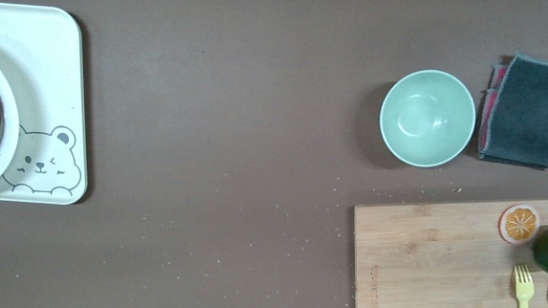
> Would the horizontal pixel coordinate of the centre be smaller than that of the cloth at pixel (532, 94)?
yes
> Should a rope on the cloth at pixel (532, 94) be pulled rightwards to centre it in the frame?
no
